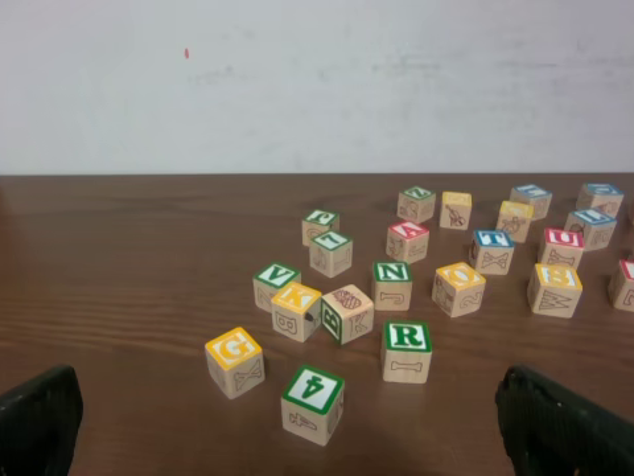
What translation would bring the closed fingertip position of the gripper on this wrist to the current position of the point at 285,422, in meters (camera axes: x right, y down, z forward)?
(-0.011, 0.082, 0.172)

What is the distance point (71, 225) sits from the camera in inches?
19.73

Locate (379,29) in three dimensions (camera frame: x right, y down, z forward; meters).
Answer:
(0.075, -0.253, 0.528)

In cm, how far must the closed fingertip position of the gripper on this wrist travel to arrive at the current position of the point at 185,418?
21.6

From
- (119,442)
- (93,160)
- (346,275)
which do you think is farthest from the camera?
(93,160)

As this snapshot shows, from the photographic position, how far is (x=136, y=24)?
20.96 inches

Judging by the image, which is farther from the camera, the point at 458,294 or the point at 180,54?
the point at 180,54

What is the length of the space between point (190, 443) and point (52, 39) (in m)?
0.56

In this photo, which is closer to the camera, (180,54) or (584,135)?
(180,54)

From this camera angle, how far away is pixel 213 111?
0.59m

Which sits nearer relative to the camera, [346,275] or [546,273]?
[546,273]

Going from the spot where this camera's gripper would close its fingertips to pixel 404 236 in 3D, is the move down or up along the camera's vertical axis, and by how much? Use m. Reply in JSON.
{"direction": "up", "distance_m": 0.036}

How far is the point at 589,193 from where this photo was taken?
0.49 metres

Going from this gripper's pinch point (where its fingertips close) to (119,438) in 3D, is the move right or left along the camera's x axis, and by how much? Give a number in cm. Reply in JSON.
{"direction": "left", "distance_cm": 11.8}

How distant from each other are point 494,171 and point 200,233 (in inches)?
16.25

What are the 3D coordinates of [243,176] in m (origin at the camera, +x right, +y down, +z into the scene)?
(-0.108, -0.089, 0.620)

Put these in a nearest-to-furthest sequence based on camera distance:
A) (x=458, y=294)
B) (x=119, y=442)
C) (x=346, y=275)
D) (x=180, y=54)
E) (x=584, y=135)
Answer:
(x=119, y=442)
(x=458, y=294)
(x=346, y=275)
(x=180, y=54)
(x=584, y=135)

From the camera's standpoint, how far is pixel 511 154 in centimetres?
60.4

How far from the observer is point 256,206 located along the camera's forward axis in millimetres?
536

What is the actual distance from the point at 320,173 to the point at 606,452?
0.57 m

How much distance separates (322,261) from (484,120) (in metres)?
0.33

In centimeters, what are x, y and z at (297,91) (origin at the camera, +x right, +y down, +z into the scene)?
(-2.7, -19.3, 56.9)

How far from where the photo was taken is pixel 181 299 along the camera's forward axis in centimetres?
38.2

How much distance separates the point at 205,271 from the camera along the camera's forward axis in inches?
16.46

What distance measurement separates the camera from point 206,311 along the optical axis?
368 millimetres

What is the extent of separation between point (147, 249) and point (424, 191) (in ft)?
1.03

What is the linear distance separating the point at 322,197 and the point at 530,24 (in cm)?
31.6
